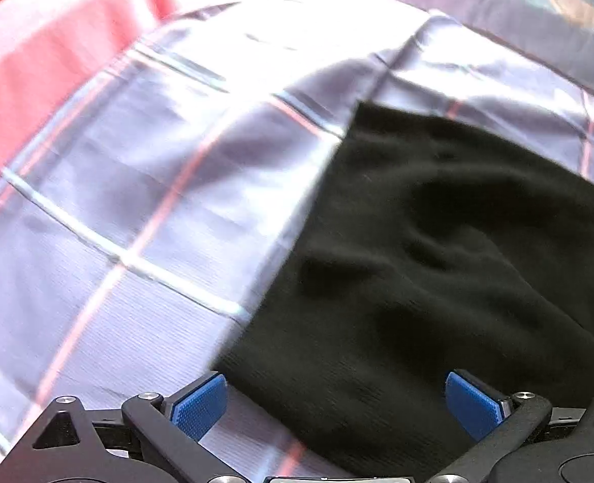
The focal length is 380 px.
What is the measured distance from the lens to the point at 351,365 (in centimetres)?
19.8

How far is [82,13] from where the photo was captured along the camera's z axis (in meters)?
0.32

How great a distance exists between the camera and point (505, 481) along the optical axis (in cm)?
4.9

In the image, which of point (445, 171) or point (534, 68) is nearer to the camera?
point (445, 171)

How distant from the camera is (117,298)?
22.2cm

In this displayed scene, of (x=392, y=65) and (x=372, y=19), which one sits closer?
(x=392, y=65)

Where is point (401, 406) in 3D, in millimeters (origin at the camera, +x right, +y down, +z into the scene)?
(56, 89, 185)

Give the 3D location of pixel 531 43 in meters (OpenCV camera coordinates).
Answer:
(0.476, -0.440, 0.614)

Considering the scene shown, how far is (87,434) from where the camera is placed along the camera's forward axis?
0.235ft

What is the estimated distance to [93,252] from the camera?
0.786 ft

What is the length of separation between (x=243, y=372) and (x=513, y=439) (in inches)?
5.85

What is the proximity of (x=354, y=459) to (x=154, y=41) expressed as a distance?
15.57 inches

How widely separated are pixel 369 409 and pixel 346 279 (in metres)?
0.08

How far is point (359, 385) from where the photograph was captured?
19.1cm

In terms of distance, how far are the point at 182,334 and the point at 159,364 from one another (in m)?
0.02

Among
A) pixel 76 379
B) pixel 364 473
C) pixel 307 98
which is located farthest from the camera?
pixel 307 98

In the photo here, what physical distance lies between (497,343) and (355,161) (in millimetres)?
161

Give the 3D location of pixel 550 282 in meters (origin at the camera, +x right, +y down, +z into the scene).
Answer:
(0.186, 0.026, 0.233)

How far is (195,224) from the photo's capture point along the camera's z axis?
0.824ft

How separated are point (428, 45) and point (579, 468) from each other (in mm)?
409

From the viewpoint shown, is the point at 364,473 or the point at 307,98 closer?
the point at 364,473

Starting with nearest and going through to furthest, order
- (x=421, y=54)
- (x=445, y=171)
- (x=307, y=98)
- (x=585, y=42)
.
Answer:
(x=445, y=171)
(x=307, y=98)
(x=421, y=54)
(x=585, y=42)

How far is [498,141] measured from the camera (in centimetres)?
29.1
